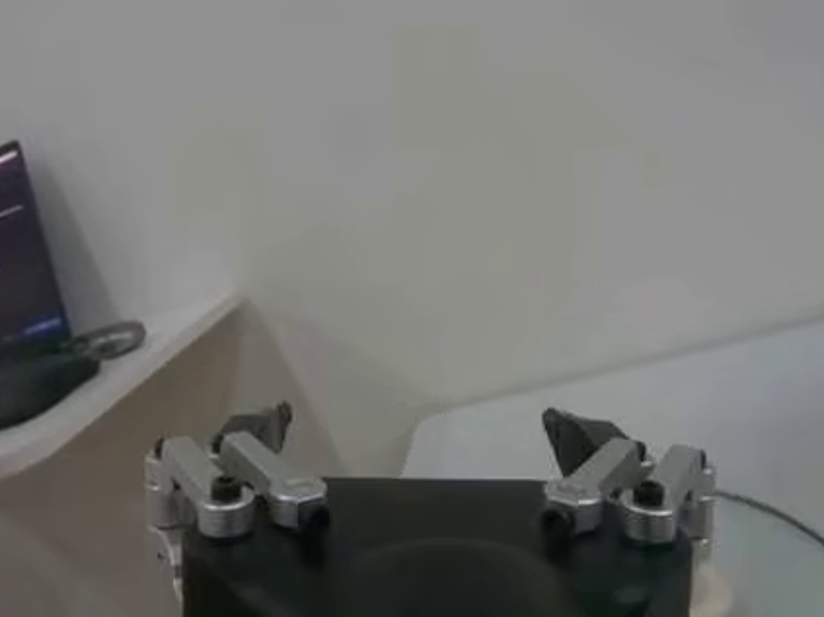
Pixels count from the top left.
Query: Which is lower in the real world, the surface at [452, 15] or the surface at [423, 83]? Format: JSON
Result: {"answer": "surface at [423, 83]"}
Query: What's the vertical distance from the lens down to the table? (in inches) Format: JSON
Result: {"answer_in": 12.2}
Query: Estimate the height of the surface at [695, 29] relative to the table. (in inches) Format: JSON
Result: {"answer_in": 11.8}
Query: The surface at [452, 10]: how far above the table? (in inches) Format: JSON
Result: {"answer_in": 15.5}
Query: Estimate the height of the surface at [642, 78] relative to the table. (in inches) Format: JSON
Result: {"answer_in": 10.8}
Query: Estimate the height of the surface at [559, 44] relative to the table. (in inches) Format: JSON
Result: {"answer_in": 13.0}
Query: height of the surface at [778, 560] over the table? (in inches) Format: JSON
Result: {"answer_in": 0.0}
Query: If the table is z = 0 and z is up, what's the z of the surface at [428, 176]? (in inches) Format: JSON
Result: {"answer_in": 9.8}
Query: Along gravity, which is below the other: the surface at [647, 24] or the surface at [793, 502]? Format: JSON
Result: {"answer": "surface at [793, 502]"}
